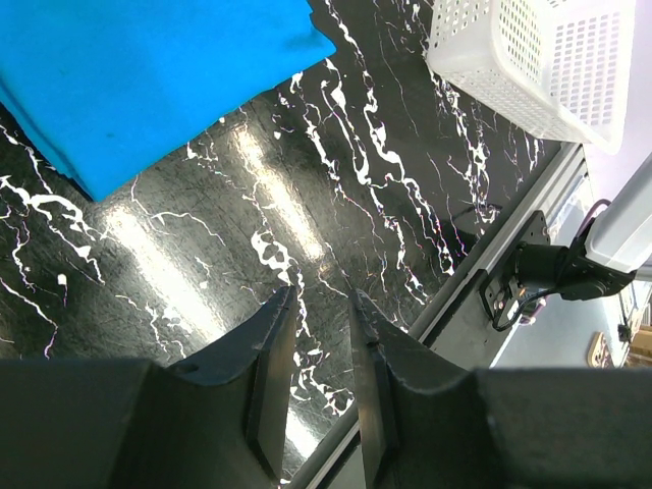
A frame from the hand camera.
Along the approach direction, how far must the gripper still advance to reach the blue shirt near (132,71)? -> 0.145 meters
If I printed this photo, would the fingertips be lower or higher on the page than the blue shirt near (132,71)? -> lower
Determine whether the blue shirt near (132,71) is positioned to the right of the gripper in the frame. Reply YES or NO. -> NO
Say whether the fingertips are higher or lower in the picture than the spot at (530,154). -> lower
